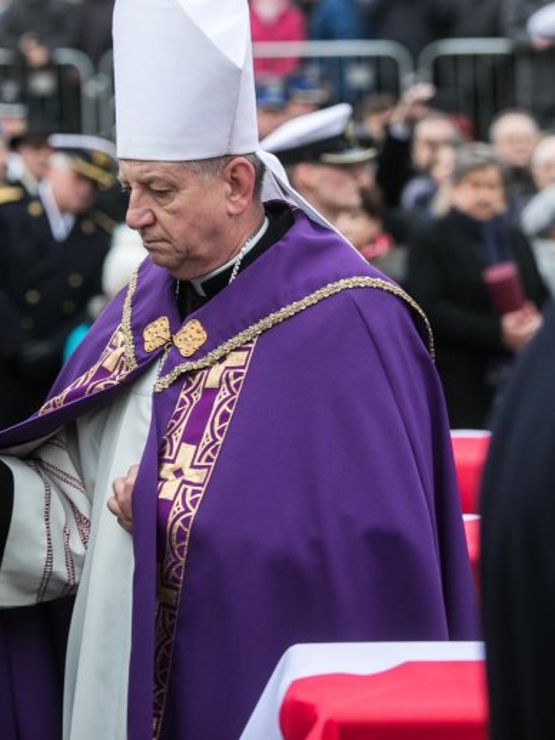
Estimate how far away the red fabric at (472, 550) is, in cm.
421.1
